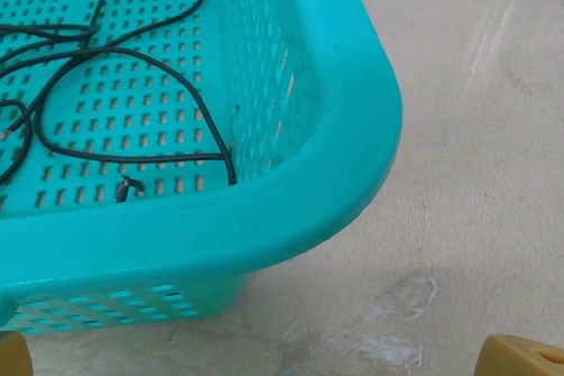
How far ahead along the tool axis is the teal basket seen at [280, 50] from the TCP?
about 2.0 inches
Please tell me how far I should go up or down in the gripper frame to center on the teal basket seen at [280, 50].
up: 2.1 inches
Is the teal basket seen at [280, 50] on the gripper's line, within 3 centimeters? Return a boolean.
false
